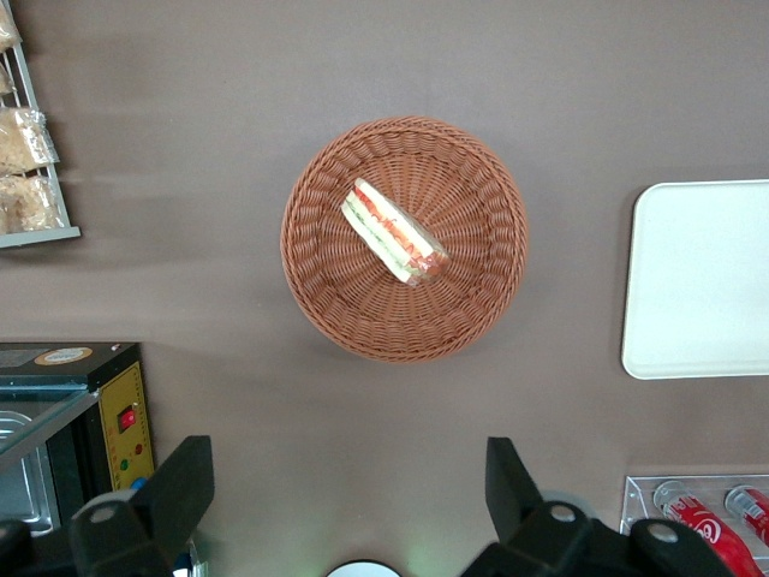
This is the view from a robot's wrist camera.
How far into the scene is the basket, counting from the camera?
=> 590mm
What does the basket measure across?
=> 293mm
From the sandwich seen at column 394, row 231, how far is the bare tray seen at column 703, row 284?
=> 434mm
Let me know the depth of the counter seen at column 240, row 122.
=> 574mm
